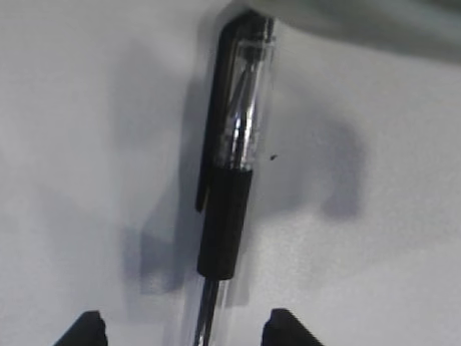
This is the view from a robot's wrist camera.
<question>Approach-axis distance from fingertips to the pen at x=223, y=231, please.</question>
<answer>19 mm</answer>
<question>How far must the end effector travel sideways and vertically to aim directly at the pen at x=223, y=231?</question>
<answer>12 mm to the right, 16 mm up</answer>
